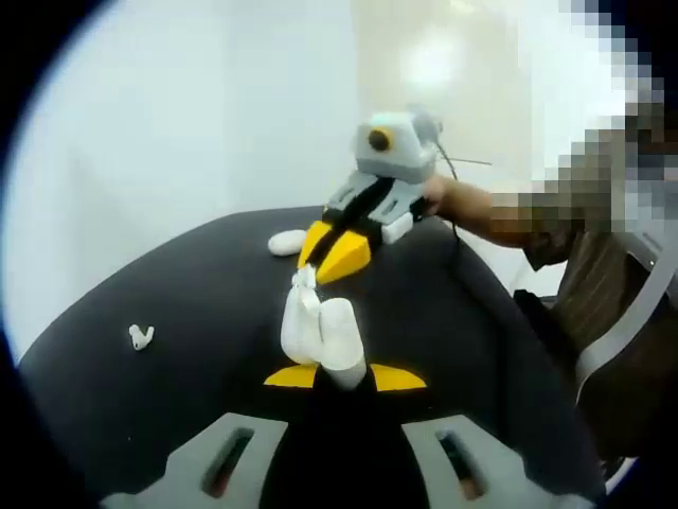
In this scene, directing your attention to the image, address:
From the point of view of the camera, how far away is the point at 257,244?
0.36 meters

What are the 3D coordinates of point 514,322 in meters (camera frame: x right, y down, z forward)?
(0.139, 0.051, 0.143)

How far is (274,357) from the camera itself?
0.447ft

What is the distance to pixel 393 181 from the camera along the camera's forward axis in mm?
218

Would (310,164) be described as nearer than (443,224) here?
No

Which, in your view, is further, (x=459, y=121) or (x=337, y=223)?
(x=459, y=121)

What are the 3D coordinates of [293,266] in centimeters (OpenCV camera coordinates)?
(-6.4, 0.7, 27.0)

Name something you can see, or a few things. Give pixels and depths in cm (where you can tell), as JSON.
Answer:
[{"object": "small white earphone", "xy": [305, 278], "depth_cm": 17.1}, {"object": "black table", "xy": [191, 285], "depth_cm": 23.4}, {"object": "loose earphone", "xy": [141, 338]}, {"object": "white charging case", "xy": [323, 329], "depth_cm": 11.4}]

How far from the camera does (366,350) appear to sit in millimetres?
141

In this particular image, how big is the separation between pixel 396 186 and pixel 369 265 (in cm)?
9.7

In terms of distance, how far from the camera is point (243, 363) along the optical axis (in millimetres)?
130

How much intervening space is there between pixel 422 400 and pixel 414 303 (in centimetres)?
11.9

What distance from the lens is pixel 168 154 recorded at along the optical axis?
419mm

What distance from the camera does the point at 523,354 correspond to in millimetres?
111

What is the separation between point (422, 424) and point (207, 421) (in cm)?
11.3

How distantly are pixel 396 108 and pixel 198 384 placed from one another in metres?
0.72

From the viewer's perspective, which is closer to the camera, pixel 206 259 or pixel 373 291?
pixel 373 291

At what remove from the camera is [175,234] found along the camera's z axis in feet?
1.65
